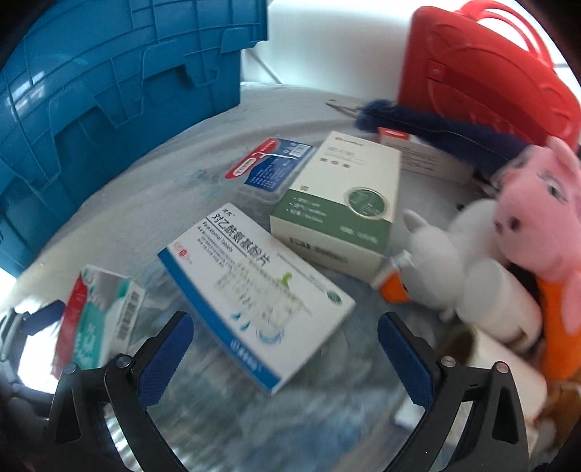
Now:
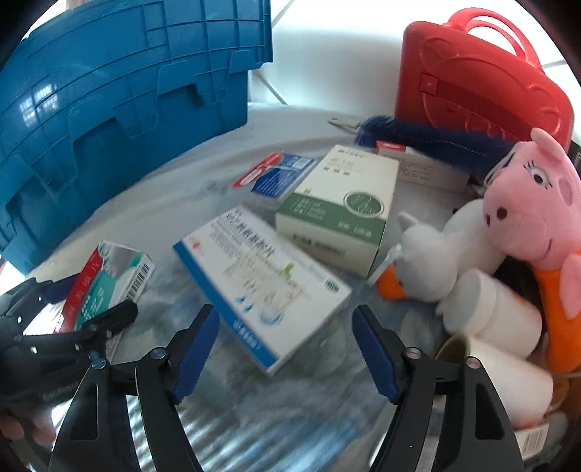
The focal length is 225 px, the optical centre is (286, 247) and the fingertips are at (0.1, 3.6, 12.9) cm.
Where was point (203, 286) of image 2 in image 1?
[194, 302]
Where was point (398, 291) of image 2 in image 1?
[402, 294]
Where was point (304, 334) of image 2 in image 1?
[307, 351]
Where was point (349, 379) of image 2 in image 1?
[350, 386]
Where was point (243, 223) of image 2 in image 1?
[234, 224]
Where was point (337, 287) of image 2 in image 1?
[340, 297]
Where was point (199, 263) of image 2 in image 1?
[187, 274]
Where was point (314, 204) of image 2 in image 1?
[312, 204]
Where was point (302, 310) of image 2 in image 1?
[304, 326]
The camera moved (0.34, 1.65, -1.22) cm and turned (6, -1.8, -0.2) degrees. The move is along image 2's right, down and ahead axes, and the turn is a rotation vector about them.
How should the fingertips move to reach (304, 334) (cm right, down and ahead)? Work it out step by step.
Same point in image 1: (307, 351)
Lens distortion: too large to triangulate
Estimated depth ≈ 11.6 cm
Right of the camera ≈ 1.0 cm
Down from the camera ≈ 4.8 cm
From the fingertips = (right, down, depth) − fingertips = (1.0, 4.8, 11.6) − (0.1, 3.6, 12.9) = (0.9, 1.2, -1.3) cm
Between the fingers? yes
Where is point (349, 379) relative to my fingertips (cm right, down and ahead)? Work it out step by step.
Same point in image 1: (350, 386)
Lens distortion: too large to triangulate
Estimated depth ≈ 11.0 cm
Right of the camera ≈ 3.7 cm
Down from the camera ≈ 7.7 cm
From the fingertips = (right, down, depth) − fingertips = (3.7, 7.7, 11.0) − (0.1, 3.6, 12.9) = (3.6, 4.1, -1.9) cm
Between the fingers? no
